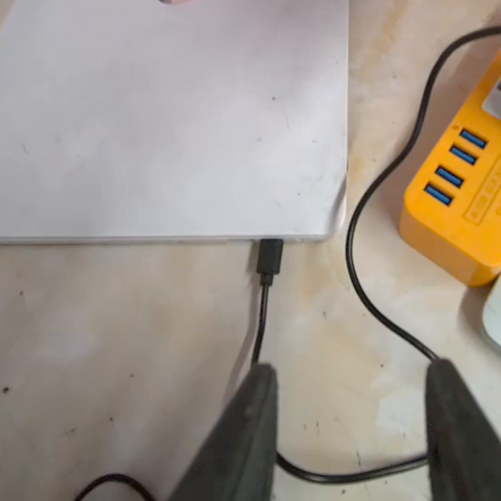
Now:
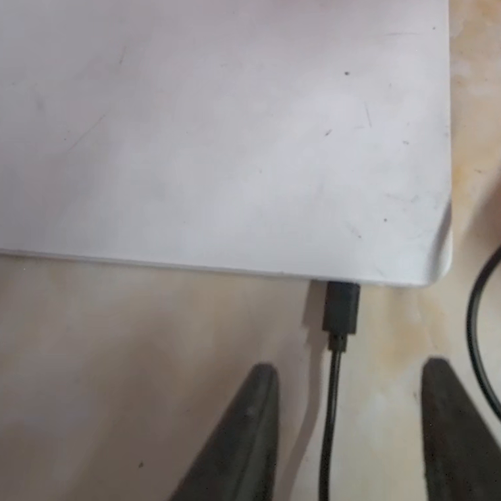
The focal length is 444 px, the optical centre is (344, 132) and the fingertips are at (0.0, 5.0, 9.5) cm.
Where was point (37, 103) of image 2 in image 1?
[56, 138]
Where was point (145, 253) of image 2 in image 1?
[133, 230]
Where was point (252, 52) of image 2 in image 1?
[208, 90]
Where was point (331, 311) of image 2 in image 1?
[262, 258]
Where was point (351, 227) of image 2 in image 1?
[275, 201]
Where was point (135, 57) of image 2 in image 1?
[126, 101]
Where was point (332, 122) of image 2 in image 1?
[263, 132]
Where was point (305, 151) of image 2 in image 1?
[243, 153]
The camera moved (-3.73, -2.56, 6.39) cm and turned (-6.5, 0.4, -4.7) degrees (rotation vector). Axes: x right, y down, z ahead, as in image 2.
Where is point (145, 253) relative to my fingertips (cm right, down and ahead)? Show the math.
Match in image 1: (133, 230)
Lens distortion: small
With the camera's turn undone = (133, 230) rotated by (6.5, -0.4, 4.7) degrees = (127, 161)
Parallax in y = 161 − 253 = -92 px
Pixels from centre = 161 − 132 = 29 px
Depth = (focal length × move down − pixels from centre × move ahead) ÷ parallax = (444 × (-2.56) − 29 × 6.39) ÷ (-92) = (-1136.64 − 185.31) ÷ (-92) = -1321.95 ÷ (-92) = 14.4 cm
Right of the camera ≈ -6.4 cm
Down from the camera ≈ 3.7 cm
Offset = (right, down, depth) − fingertips = (-6.4, 3.7, 14.4) − (0.0, 5.0, 9.5) = (-6.4, -1.3, 4.9) cm
Between the fingers? no
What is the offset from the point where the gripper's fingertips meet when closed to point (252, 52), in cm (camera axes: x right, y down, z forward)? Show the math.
Match in image 1: (208, 90)
Lens distortion: small
With the camera's turn undone = (208, 90) rotated by (6.5, -0.4, 4.7) degrees = (208, 27)
Parallax in x = 208 − 252 = -44 px
Pixels from centre = 208 − 344 = -136 px
Depth = (focal length × move right − pixels from centre × move ahead) ÷ parallax = (444 × (-3.73) − (-136) × 6.39) ÷ (-44) = (-1656.12 − (-869.04)) ÷ (-44) = -787.08 ÷ (-44) = 17.9 cm
Right of the camera ≈ -3.8 cm
Down from the camera ≈ -3.0 cm
Offset = (right, down, depth) − fingertips = (-3.8, -3.0, 17.9) − (0.0, 5.0, 9.5) = (-3.8, -8.0, 8.4) cm
Between the fingers? no
